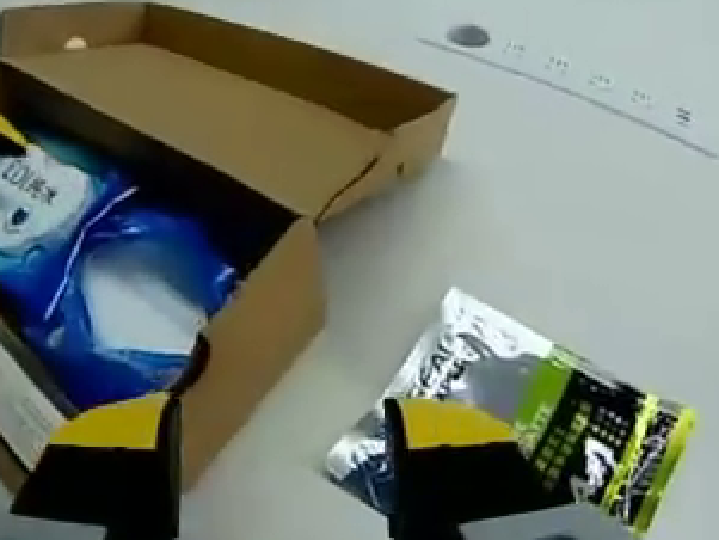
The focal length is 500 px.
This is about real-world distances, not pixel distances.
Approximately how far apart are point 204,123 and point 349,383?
160mm

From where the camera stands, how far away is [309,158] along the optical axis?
25.1cm

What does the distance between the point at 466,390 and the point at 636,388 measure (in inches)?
3.84

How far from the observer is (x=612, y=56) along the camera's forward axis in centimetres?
40.8

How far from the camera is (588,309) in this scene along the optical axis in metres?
0.269

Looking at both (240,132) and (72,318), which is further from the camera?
(240,132)

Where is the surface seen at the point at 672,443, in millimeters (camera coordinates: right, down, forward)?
(166, 97, 217)

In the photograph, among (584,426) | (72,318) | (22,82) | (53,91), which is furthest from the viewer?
(22,82)

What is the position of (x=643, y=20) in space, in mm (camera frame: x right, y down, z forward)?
(333, -256, 451)

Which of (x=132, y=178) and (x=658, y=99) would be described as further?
(x=658, y=99)

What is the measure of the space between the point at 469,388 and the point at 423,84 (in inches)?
7.32

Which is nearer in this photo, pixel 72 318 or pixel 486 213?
pixel 72 318

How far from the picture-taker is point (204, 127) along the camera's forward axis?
0.253 metres

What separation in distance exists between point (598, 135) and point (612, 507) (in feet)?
0.871

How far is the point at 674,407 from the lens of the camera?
0.754ft

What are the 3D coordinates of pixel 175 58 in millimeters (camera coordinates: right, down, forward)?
(-152, -174, 372)

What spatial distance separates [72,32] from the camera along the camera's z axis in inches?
12.96

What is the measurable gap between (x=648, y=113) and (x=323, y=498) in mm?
375

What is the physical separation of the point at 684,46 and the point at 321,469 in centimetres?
53.0

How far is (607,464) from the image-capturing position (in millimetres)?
218

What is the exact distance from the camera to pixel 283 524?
21.1 centimetres

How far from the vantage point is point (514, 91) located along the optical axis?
0.376 metres

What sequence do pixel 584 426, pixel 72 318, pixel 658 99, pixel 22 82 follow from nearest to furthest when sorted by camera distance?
pixel 72 318
pixel 584 426
pixel 22 82
pixel 658 99
